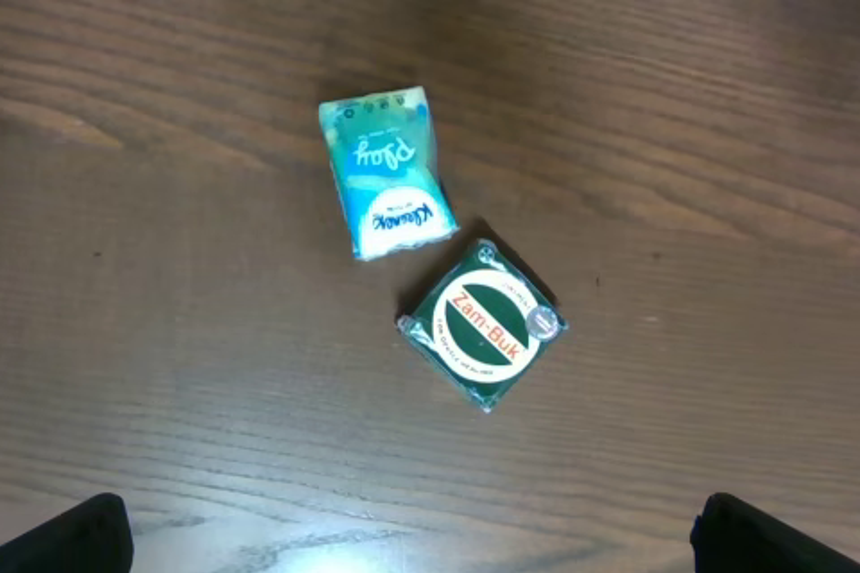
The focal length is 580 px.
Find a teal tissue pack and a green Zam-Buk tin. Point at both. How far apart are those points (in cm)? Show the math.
Teal tissue pack: at (378, 124), depth ≈ 27.4 cm
Green Zam-Buk tin: at (486, 323), depth ≈ 29.1 cm
Offset across the image ≈ 10.7 cm
Depth offset = 29.1 − 27.4 = 1.7 cm
Distance = √(offset across the image² + depth offset²) = √(10.7² + 1.7²) = 10.8 cm
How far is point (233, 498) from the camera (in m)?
0.299
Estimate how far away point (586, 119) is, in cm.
32.1
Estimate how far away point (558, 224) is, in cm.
31.9
